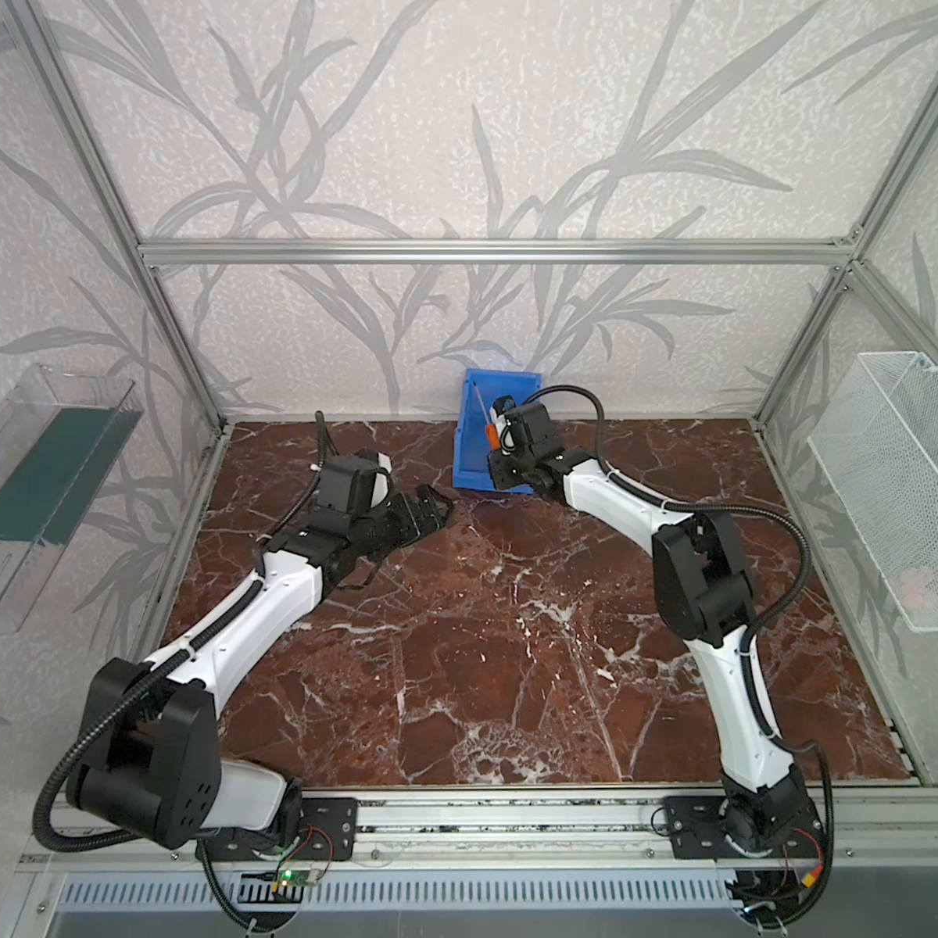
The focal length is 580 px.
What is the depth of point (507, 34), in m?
0.755
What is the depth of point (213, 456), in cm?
122.5
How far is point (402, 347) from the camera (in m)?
1.141
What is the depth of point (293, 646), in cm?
92.3
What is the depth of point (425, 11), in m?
0.736
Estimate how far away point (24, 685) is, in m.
0.749
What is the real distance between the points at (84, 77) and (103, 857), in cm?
102.9
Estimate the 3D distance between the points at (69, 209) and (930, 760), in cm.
148.4
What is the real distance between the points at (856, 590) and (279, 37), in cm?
123.3
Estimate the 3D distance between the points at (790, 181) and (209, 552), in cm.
114.5
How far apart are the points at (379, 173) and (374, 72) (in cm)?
13.2
